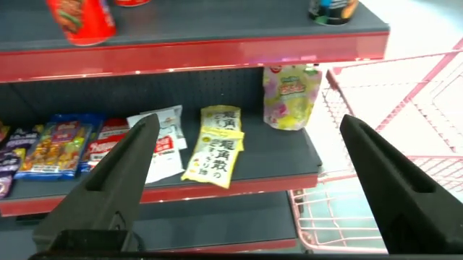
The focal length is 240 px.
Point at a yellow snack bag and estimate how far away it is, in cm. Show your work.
Location: (213, 159)
Opposite edges: (194, 150), (235, 162)
Span in pixels = √((235 - 194)² + (162 - 150)²) = 43 px
Physical span ≈ 12.1 cm
Depth = focal length · physical span / span in pixels = 240 · 12.1 / 43 = 67.5 cm
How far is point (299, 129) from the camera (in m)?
0.763
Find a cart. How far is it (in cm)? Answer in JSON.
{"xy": [335, 219], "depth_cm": 101.9}
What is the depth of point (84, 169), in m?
0.669
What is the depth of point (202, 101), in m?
0.796
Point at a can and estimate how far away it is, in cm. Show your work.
Location: (330, 11)
Opposite edges: (309, 12), (354, 12)
Span in pixels = 354 - 309 = 45 px
Physical span ≈ 6.2 cm
Depth = focal length · physical span / span in pixels = 240 · 6.2 / 45 = 33.1 cm
